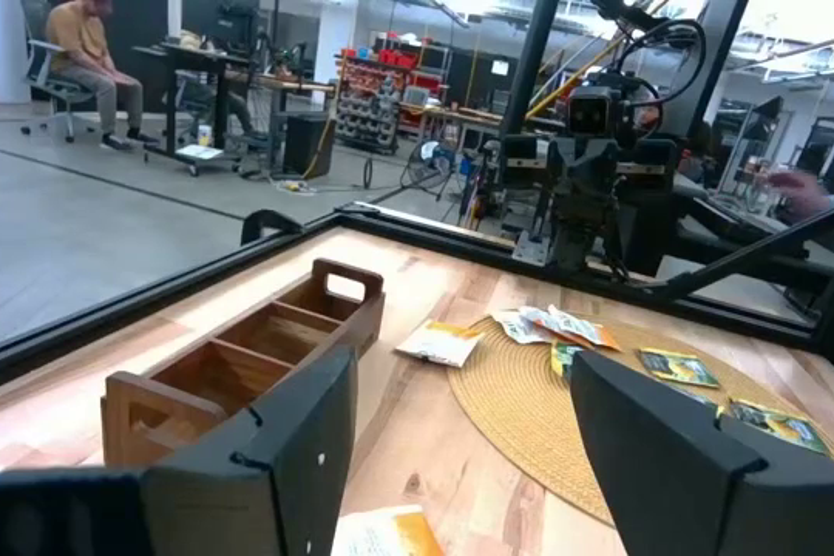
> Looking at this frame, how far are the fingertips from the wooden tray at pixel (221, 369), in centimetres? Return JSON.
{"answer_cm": 30.9}
